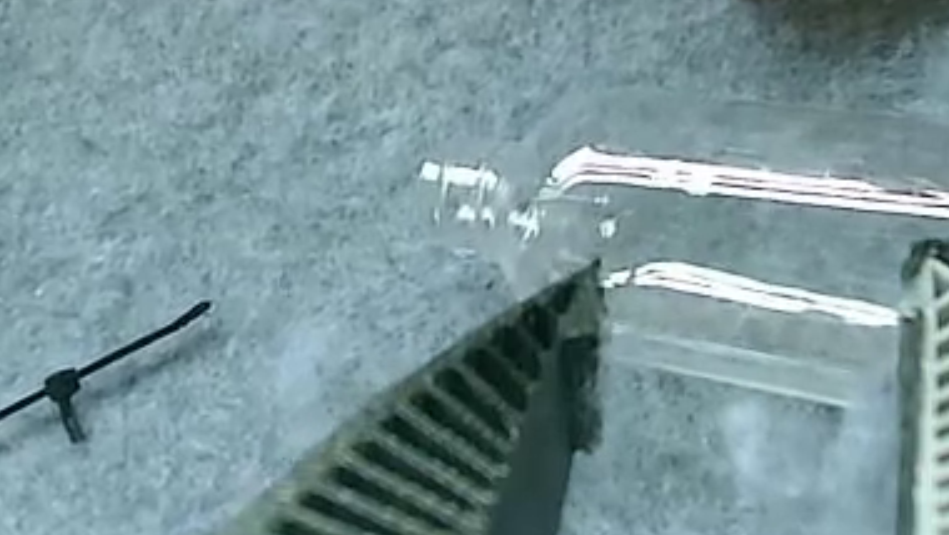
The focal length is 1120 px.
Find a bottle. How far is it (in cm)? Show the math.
Position in the image: (750, 231)
Opposite edges: (783, 394), (827, 112)
Span in pixels = √((827 - 783)² + (394 - 112)²) = 285 px
True span ≈ 4.7 cm
Depth = focal length × true span / span in pixels = 1120 × 4.7 / 285 = 18.5 cm
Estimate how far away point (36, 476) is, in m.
0.216
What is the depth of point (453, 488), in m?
0.100
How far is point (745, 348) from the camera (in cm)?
18.2
